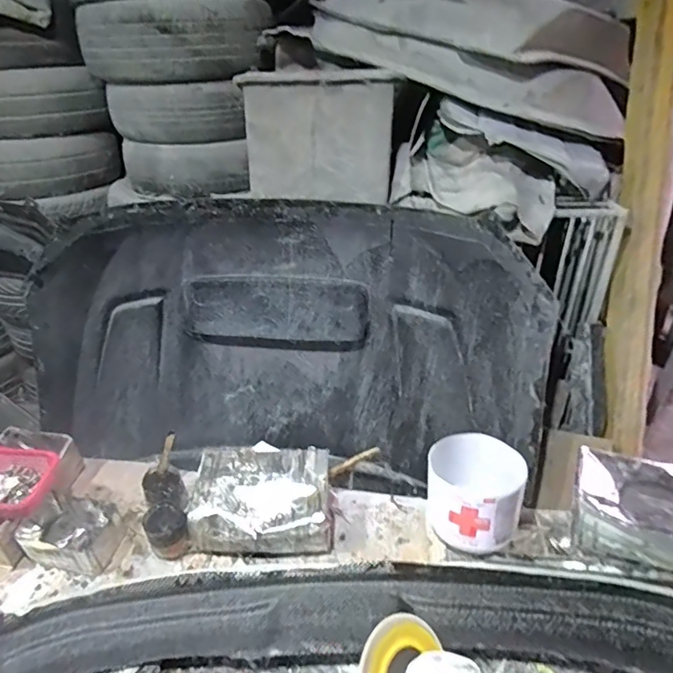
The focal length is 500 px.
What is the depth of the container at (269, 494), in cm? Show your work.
Edges: (187, 514), (332, 514)
Physical span ≈ 26.3 cm
Apparent span = 332 − 187 = 145 px
Depth = focal length × physical span ÷ apparent span = 500 × 26.3 ÷ 145 = 90.7 cm
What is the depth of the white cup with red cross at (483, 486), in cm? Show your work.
Edges: (477, 433), (477, 555)
Physical span ≈ 20.8 cm
Apparent span = 555 − 433 = 122 px
Depth = focal length × physical span ÷ apparent span = 500 × 20.8 ÷ 122 = 85.2 cm
